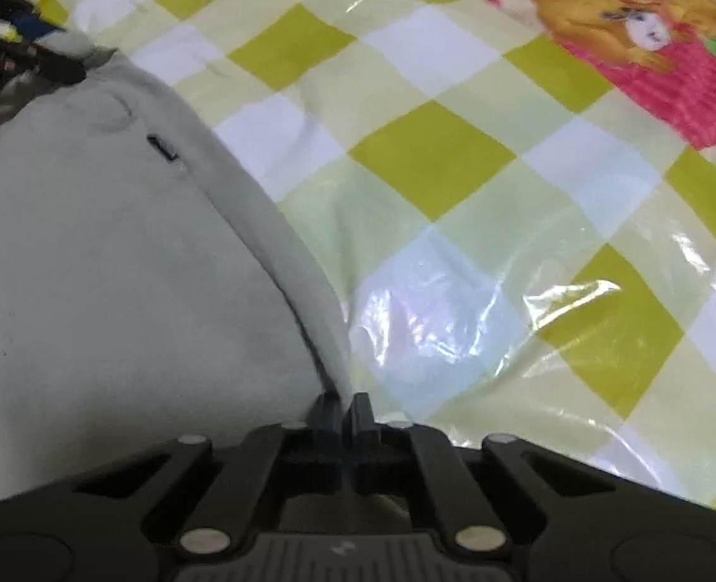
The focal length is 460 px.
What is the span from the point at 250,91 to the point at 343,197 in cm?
8.5

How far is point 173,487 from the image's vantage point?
0.226 ft

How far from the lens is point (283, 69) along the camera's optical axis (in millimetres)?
228

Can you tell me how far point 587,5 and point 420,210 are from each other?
261 mm

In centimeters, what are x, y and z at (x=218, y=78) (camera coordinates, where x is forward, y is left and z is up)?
(22.5, 7.4, 11.4)

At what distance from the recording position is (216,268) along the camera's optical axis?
162 mm

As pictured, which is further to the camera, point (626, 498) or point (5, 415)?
point (5, 415)

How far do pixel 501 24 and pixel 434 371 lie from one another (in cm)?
22.7

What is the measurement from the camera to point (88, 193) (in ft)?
0.569

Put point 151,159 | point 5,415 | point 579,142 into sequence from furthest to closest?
point 579,142
point 151,159
point 5,415

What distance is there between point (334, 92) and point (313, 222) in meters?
0.081

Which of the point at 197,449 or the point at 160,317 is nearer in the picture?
the point at 197,449

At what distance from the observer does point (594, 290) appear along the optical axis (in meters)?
0.178

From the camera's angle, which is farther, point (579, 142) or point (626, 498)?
point (579, 142)

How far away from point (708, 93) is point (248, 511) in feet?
1.175

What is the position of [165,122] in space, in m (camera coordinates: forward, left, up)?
(0.193, 0.088, 0.078)

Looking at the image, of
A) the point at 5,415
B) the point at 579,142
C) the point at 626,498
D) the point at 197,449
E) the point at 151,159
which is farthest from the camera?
the point at 579,142

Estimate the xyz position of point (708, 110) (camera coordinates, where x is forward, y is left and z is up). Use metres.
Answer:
(0.231, -0.234, 0.120)

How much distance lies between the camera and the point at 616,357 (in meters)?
0.166

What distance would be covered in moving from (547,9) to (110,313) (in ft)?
1.095

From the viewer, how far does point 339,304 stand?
16.4 centimetres

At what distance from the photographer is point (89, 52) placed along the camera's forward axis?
236 mm

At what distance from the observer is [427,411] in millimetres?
157
